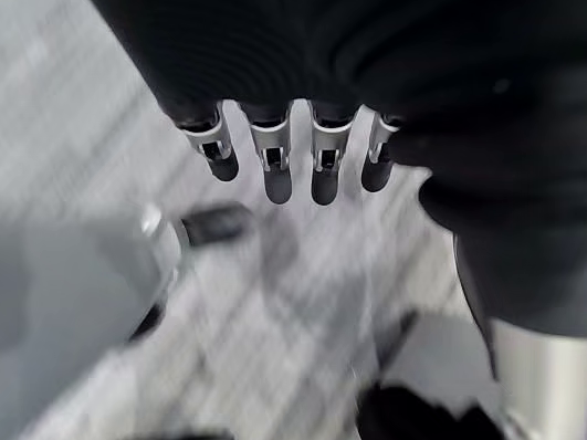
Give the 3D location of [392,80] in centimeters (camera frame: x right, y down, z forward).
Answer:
(1.7, -2.4, 6.0)

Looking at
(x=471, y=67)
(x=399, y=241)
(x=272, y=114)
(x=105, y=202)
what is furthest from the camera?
(x=399, y=241)

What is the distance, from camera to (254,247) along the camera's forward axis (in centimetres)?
55.7

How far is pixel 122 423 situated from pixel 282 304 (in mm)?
294

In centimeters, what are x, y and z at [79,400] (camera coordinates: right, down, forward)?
(-30.4, 25.8, 49.4)

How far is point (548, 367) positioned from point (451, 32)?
71 mm

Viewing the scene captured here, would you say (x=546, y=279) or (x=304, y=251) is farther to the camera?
(x=304, y=251)

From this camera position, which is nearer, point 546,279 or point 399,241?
point 546,279

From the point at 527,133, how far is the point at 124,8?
0.07 metres

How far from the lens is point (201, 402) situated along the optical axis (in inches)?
21.58

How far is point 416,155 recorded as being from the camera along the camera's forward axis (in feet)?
0.23

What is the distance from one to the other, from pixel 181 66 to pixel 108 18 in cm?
1.5

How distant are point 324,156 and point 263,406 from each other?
21.57 inches

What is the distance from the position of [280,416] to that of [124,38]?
0.64 m

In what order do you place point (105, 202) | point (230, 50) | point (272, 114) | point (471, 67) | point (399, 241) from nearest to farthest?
1. point (471, 67)
2. point (230, 50)
3. point (272, 114)
4. point (105, 202)
5. point (399, 241)

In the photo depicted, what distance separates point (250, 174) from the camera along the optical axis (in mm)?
545

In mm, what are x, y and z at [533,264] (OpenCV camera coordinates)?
(44, 8, 62)

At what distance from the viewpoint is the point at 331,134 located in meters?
0.14

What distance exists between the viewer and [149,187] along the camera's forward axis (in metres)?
0.49

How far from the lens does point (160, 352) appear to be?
1.717ft

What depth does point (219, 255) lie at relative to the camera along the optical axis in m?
0.54

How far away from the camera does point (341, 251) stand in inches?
23.64
